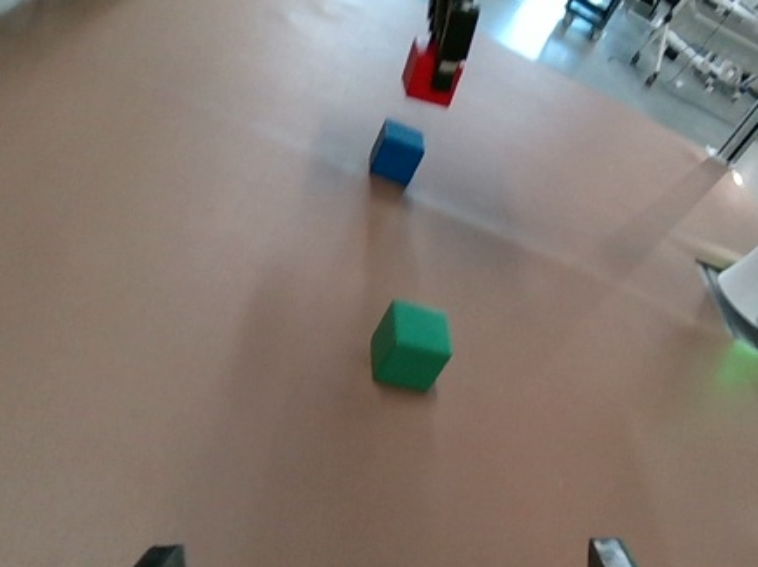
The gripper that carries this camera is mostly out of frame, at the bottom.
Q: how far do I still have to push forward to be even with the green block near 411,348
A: Around 36.8 centimeters
